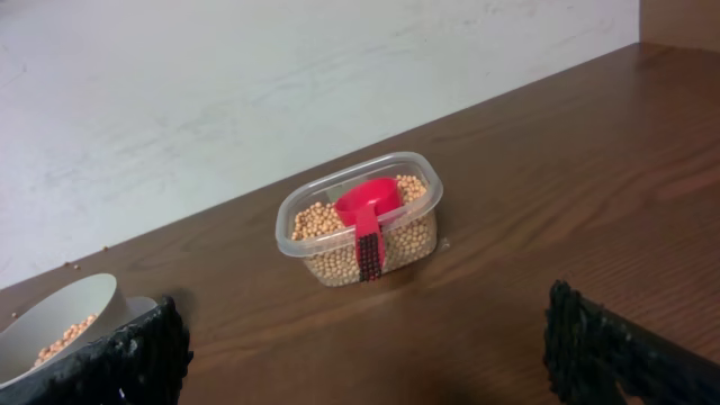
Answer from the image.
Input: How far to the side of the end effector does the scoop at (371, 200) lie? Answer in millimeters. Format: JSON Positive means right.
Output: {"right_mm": 12}
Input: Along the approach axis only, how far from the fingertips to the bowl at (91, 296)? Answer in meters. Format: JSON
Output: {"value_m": 0.22}
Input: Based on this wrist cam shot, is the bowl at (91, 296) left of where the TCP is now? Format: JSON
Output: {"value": true}
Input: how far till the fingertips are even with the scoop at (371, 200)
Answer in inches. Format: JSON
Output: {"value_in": 9}
